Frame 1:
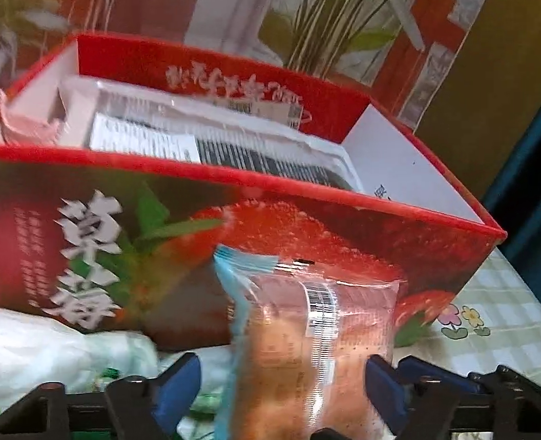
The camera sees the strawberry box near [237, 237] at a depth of 6.7 inches.
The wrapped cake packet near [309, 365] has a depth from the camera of 6.5 inches.
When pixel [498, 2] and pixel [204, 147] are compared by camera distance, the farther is pixel [498, 2].
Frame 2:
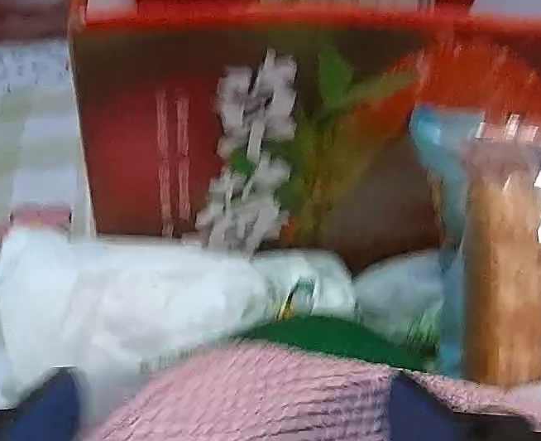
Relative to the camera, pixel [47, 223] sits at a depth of 11.5 inches.
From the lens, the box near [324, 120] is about 8.4 inches away.
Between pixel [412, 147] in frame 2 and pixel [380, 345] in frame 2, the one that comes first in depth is pixel [380, 345] in frame 2.
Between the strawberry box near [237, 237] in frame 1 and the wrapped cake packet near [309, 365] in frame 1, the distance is 2.7 inches.
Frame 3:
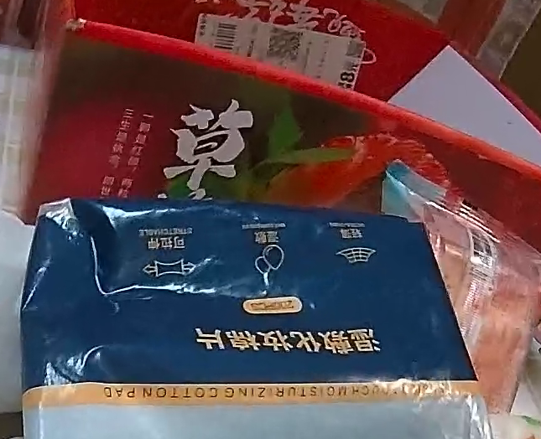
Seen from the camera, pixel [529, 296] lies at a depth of 11.0 inches.
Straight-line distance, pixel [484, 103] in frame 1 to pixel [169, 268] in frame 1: 25.6 inches.
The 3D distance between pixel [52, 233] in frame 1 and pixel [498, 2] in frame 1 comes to 26.6 inches.
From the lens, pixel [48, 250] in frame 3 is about 6.0 inches away.
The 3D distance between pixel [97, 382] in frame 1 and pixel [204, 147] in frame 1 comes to 6.5 inches.
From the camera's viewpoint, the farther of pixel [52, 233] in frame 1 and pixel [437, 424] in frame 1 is pixel [52, 233] in frame 1.
